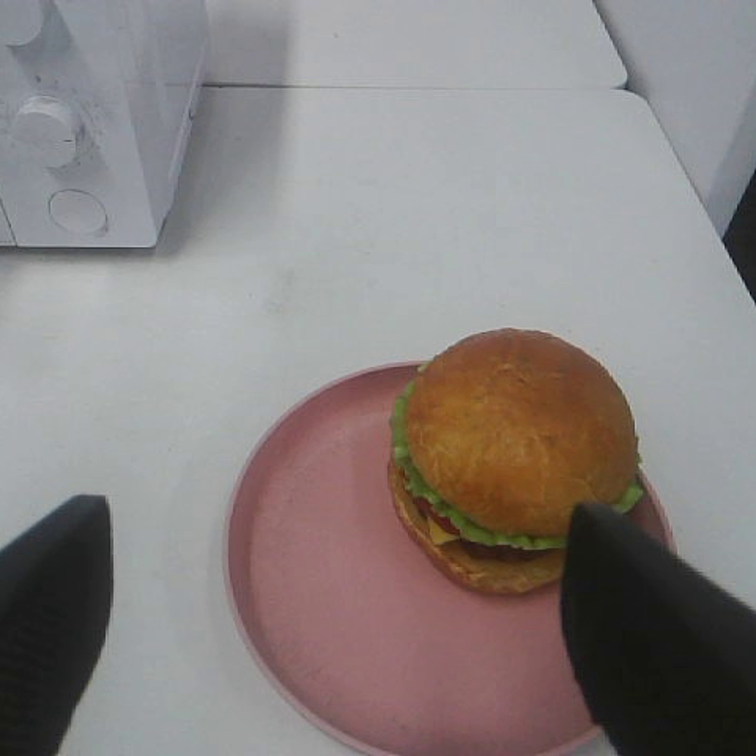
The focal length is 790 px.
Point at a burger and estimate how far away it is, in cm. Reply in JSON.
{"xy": [511, 426], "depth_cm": 32.2}
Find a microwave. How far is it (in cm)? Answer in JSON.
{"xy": [7, 122], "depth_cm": 45.5}
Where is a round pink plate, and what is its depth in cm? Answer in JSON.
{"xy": [405, 662], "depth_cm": 34.5}
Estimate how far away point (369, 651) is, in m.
0.348
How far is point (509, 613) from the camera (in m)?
0.360
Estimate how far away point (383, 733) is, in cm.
32.4
